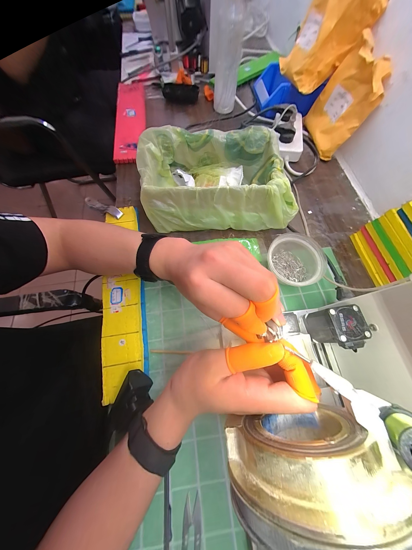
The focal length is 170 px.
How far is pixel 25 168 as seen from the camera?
79.2 cm

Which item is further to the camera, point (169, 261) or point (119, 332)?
point (119, 332)

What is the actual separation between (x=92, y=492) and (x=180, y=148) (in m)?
0.499

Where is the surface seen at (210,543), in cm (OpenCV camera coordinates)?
(0.6, 33.1, 21.3)

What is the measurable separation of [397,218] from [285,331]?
0.316 meters

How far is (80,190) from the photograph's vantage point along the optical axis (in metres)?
1.333

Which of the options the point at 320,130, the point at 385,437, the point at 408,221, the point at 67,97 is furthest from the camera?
the point at 67,97

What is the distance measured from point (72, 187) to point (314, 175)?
162.0 cm

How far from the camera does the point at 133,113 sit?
0.490 m

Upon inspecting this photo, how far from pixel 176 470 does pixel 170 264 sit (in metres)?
0.281

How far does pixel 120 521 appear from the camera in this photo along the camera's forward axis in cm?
16.7

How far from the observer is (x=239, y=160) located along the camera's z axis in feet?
1.158

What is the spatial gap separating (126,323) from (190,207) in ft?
0.751

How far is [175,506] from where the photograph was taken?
22.4 centimetres

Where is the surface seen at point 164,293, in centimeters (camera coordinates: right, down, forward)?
(-7.8, 3.5, 32.4)

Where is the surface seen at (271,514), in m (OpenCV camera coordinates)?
(0.035, 0.129, 0.094)

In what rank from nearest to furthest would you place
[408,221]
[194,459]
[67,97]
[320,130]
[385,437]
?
[385,437]
[194,459]
[408,221]
[320,130]
[67,97]

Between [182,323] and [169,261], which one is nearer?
[169,261]

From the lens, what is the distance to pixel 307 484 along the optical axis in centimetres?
9.7

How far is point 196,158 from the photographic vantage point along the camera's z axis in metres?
0.348

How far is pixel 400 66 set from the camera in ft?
1.029

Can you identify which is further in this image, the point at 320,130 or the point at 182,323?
the point at 320,130

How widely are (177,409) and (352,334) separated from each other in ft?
0.698
